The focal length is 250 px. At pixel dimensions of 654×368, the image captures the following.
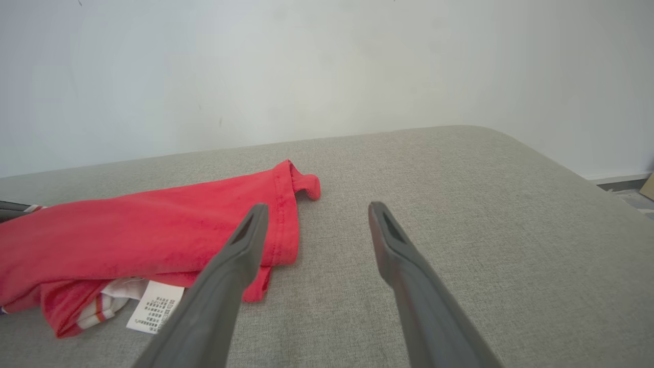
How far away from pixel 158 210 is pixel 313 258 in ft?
0.433

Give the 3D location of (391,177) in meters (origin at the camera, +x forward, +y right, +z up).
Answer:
(0.288, 0.076, 0.007)

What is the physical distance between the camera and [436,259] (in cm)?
19.4

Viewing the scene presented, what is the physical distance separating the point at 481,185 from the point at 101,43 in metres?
0.659

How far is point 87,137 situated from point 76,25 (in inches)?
8.92

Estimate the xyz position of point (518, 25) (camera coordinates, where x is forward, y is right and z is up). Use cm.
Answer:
(48.0, 38.9, 31.8)

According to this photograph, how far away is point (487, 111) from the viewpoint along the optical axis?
579 mm

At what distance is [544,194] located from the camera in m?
0.257

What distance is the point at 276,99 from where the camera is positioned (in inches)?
20.68

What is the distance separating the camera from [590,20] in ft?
1.567

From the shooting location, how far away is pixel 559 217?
0.227 metres

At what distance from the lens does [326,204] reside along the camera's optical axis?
0.252 m

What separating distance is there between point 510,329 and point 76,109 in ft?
2.492

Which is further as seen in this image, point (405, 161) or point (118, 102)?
point (118, 102)

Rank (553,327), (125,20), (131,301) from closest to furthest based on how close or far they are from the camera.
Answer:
(553,327) < (131,301) < (125,20)

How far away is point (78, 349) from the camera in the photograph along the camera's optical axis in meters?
0.153

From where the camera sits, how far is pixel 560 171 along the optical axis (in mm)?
302

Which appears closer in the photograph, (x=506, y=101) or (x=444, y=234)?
(x=444, y=234)

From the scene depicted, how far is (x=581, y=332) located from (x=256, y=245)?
0.676ft

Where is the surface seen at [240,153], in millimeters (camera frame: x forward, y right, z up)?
(376, -126, 45)

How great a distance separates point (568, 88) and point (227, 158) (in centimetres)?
76.7

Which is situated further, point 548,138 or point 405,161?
point 548,138

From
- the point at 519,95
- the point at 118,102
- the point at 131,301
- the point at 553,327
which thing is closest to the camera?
the point at 553,327
